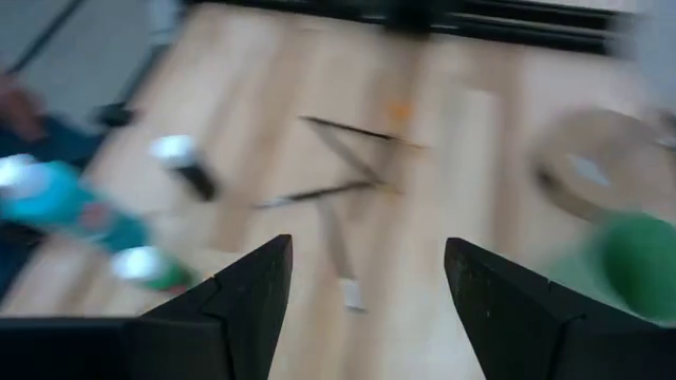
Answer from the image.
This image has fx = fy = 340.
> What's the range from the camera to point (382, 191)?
41.6 centimetres
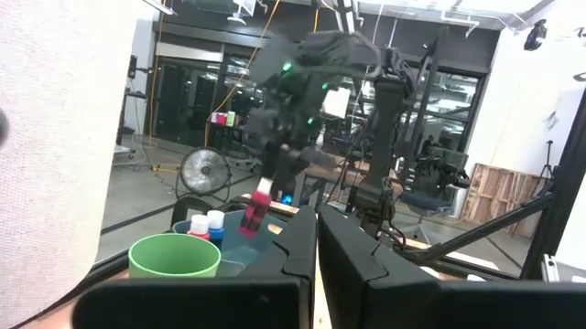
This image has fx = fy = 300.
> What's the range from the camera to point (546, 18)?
335.0 centimetres
